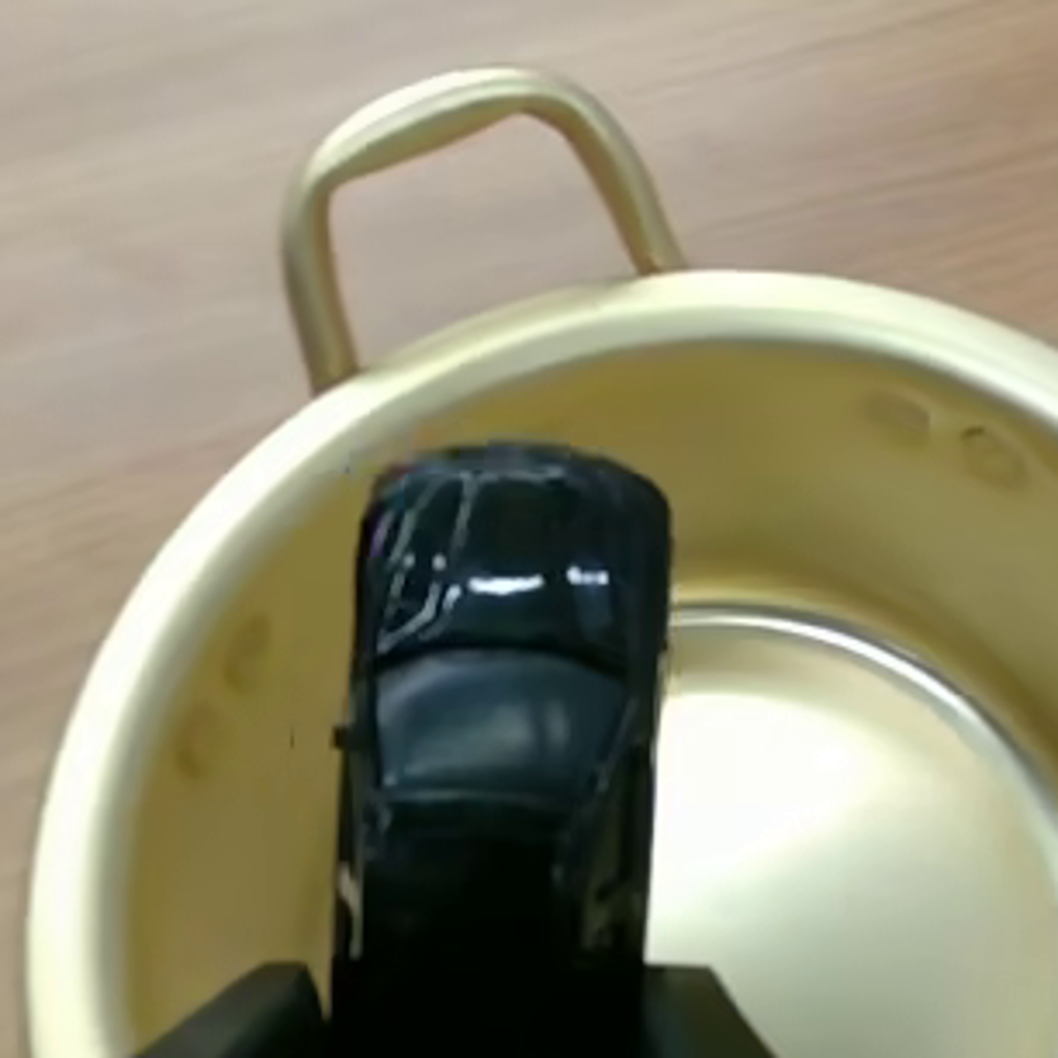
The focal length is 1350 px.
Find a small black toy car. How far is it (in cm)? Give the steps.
Pixel: (499, 821)
Edges: (341, 831), (648, 849)
Apparent size = √((648 - 341)² + (849 - 831)²) = 308 px
True size ≈ 2.5 cm
Distance from the camera = focal length · true size / apparent size = 1350 · 2.5 / 308 = 11.0 cm
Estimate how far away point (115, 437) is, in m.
0.27
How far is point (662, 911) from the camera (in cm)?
21.9
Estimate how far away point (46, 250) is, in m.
0.29
